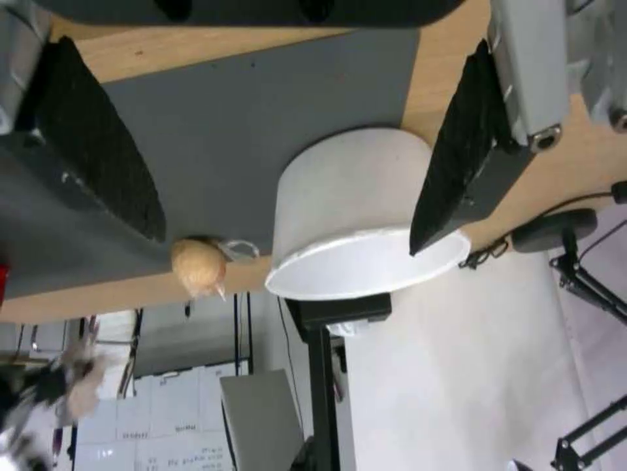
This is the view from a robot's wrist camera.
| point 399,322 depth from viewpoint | 80.0 cm. |
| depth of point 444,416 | 74.5 cm. |
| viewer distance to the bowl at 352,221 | 26.9 cm. |
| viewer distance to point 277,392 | 197.8 cm. |
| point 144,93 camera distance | 24.8 cm. |
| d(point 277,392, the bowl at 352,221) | 188.4 cm. |
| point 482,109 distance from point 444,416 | 79.6 cm. |
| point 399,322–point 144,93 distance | 69.9 cm. |
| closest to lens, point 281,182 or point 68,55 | Point 68,55. |
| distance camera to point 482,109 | 7.8 cm. |
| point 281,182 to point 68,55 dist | 27.0 cm. |
